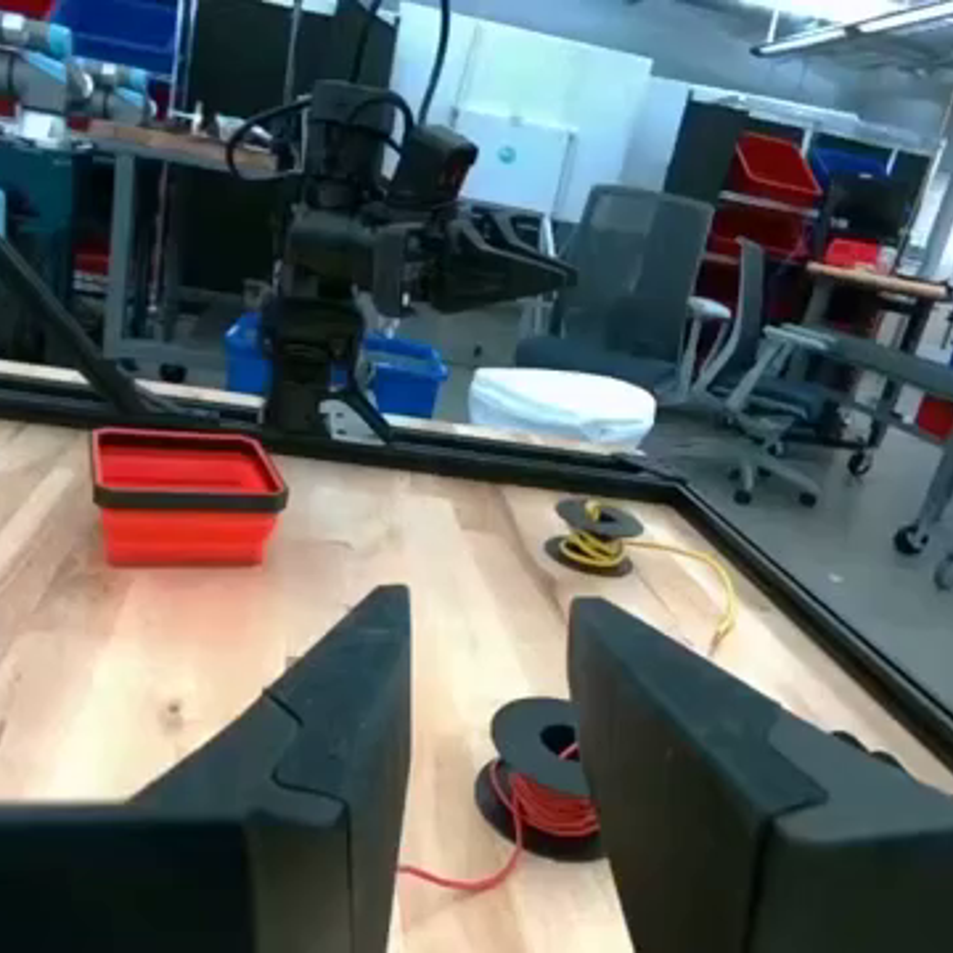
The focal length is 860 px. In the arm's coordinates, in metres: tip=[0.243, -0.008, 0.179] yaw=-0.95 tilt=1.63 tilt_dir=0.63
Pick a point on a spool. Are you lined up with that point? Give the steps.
Spool: at (536, 718)
Where the gripper would land if it went straight down: below the picture
Offset right in the picture: about 0.068 m
Offset up in the picture: about 0.233 m
Picture right, in the arm's axes = (cos(yaw), sin(yaw)) = (cos(-0.95), sin(-0.95)) = (0.582, -0.813)
Picture up, in the arm's axes = (-sin(yaw), cos(yaw)) = (0.813, 0.582)
Move = offset right * picture right + offset up * picture up = 0.068 * (0.582, -0.813) + 0.233 * (0.813, 0.582) = (0.229, 0.080) m
Goal = tip + move = (0.243, -0.008) + (0.229, 0.080) = (0.472, 0.072) m
Distance to move = sqrt(0.229^2 + 0.080^2) = 0.243 m
Lined up (within 0.02 m)? 0.243 >= 0.02, so no
